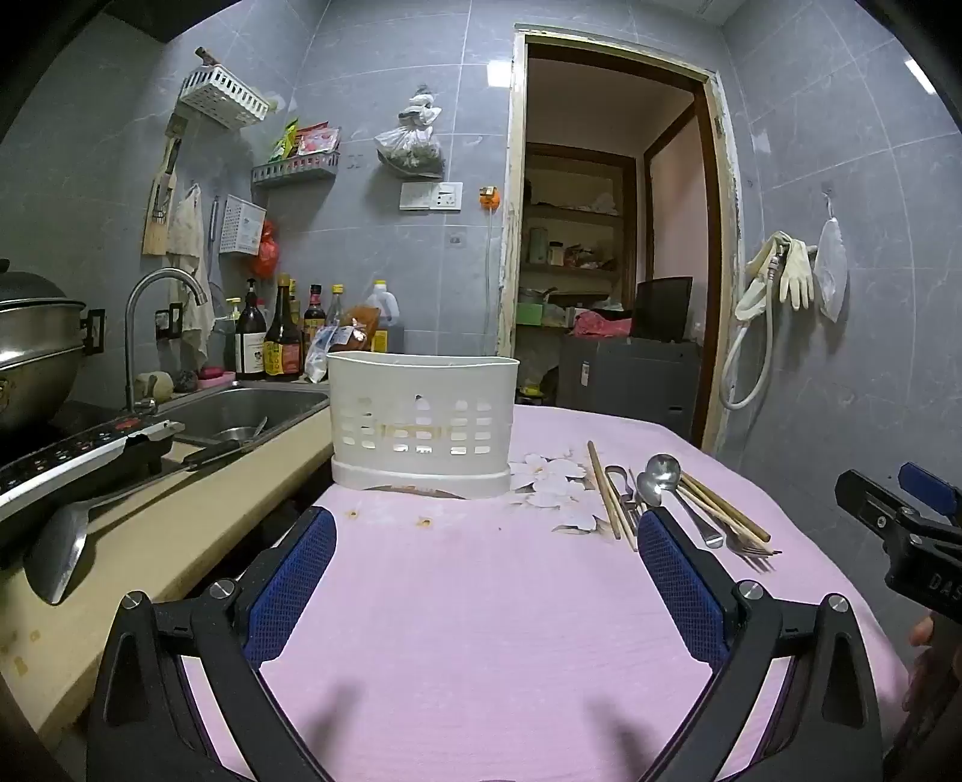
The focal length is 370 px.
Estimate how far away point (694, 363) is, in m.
1.354
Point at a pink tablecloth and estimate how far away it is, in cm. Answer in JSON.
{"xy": [481, 632], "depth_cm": 17.9}
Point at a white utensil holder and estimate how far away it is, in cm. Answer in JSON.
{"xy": [424, 421], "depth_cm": 32.9}
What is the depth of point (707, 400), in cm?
106.5
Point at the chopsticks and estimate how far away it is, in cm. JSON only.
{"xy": [611, 497], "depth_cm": 35.8}
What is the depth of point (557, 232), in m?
2.137
